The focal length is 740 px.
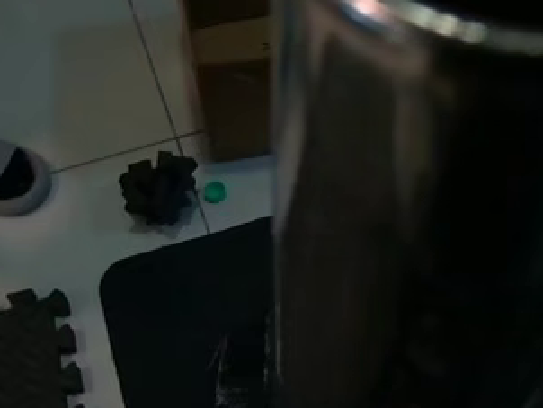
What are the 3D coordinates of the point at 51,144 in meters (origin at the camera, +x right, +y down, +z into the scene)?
(-0.291, -0.078, 0.970)

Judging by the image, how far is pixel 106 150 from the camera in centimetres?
95.6

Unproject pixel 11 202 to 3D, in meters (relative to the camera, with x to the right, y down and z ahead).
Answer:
(-0.315, -0.002, 0.886)

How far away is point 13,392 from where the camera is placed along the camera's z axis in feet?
2.426

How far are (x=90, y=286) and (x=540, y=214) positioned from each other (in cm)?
82.1

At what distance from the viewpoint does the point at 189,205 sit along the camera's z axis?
88.3cm

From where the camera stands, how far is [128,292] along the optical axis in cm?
81.4

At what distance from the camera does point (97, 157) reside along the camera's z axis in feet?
3.111

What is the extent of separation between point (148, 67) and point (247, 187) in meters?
0.274

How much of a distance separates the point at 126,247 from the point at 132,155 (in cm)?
14.5

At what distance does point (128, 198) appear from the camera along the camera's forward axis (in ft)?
2.801

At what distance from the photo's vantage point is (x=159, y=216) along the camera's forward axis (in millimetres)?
846

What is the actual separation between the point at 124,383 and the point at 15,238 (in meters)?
0.252

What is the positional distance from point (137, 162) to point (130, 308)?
0.716ft

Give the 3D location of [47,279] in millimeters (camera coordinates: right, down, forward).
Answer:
(-258, 88, 838)

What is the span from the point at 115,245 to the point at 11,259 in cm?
12.5

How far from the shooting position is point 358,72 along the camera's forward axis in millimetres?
43

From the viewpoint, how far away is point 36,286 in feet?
2.736
